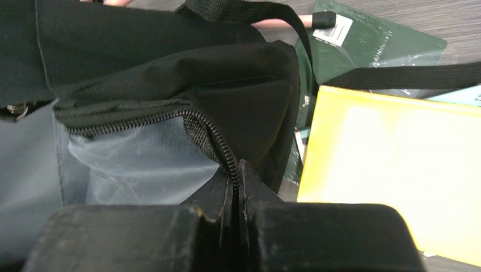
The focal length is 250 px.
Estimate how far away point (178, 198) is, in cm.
16.9
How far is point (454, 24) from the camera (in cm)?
27.0
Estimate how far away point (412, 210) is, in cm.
26.5
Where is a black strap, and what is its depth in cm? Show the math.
Position in the image: (458, 76)
Endpoints: (401, 66), (402, 88)
Apparent size = sqrt((402 - 401)**2 + (88 - 66)**2) = 22 px
Real size ~ 2.5 cm
Depth = focal length * real size / apparent size = 250 * 2.5 / 22 = 28.4 cm
